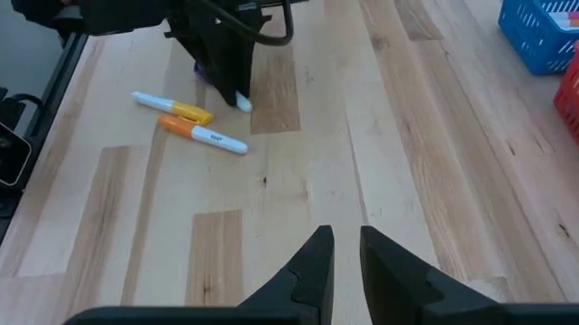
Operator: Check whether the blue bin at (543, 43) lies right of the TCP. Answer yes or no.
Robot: Yes
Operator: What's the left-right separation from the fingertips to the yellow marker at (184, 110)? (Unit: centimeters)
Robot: Something like 12.9cm left.
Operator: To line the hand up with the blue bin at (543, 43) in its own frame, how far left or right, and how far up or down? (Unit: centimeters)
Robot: It's 20.2cm right and 7.1cm up.
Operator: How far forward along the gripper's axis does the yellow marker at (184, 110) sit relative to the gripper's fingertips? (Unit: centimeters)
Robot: Roughly 20.0cm ahead of the tips.
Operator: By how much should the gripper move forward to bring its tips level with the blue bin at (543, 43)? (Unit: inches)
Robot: Looks like 9.0in.
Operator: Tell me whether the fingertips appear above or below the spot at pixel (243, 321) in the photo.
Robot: In the photo, the fingertips are above the spot at pixel (243, 321).
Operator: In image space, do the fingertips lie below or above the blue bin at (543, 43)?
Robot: The fingertips appear below the blue bin at (543, 43) in the picture.
